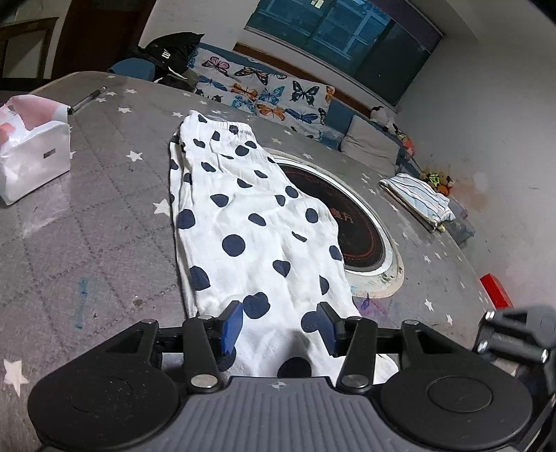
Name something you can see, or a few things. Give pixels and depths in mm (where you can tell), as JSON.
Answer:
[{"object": "folded striped cloth", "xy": [417, 201], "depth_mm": 628}, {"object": "round black hotplate", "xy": [350, 222], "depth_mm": 409}, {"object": "pen", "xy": [84, 101], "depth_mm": 284}, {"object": "white tissue pack", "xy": [31, 156]}, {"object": "red block", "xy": [495, 290], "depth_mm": 1178}, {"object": "grey starred table", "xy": [104, 216], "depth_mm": 184}]

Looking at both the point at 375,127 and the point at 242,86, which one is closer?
the point at 242,86

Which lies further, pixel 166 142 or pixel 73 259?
pixel 166 142

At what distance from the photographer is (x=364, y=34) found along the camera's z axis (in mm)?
2019

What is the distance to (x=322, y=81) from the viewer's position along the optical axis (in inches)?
86.78

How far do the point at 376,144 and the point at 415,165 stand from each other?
52.1 centimetres

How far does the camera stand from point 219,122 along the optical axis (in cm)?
37.9

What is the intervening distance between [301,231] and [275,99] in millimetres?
1758

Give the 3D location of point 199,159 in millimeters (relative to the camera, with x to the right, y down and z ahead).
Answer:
(-96, -100, 285)

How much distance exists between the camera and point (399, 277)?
355 millimetres

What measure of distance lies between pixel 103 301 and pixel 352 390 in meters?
0.160

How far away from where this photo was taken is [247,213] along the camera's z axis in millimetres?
262

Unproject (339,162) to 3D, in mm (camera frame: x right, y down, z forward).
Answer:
(147, -202, 612)

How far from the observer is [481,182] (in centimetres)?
162.6

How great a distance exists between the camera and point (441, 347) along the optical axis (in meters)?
0.073

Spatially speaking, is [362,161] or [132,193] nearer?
[132,193]

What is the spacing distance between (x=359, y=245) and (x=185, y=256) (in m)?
0.257

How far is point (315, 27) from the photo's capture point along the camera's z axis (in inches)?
77.29
